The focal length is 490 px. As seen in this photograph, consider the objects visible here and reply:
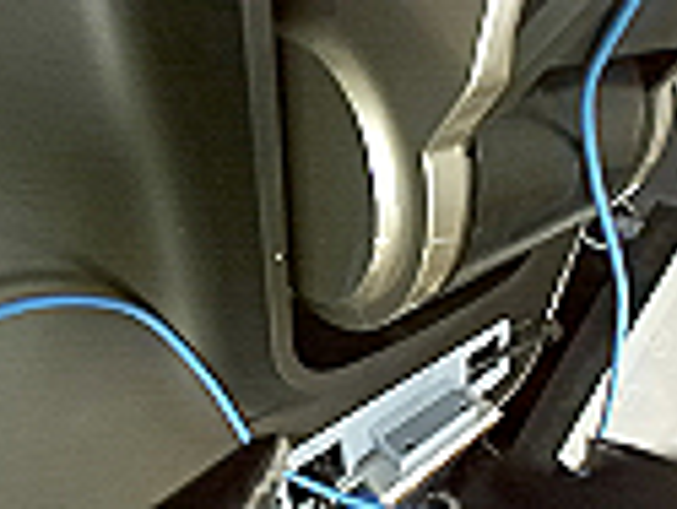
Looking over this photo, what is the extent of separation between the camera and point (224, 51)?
0.506ft

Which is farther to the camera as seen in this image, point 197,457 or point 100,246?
point 197,457

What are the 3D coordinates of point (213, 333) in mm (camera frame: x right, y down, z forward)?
(-54, 34, 209)

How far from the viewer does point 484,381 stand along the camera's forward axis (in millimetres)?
367

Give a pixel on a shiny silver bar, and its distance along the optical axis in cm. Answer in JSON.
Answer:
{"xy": [435, 181], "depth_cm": 14.0}

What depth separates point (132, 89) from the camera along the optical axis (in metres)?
0.17

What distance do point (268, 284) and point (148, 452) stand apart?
0.312 ft

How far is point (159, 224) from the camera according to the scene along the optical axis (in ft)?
0.61

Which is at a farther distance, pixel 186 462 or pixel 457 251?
pixel 186 462

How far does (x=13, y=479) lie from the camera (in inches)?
6.92

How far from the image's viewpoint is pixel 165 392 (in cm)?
20.7

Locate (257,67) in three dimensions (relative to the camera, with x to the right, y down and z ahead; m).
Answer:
(-0.025, -0.058, 0.153)

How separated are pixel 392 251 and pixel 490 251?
42mm

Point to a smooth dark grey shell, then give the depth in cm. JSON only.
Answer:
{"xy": [56, 165], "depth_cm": 16.1}

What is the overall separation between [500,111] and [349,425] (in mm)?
208

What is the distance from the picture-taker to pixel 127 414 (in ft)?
0.65

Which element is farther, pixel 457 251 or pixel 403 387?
pixel 403 387

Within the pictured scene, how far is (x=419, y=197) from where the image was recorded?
0.467ft

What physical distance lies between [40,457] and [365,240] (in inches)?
5.79

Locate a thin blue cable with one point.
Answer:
[83, 300]
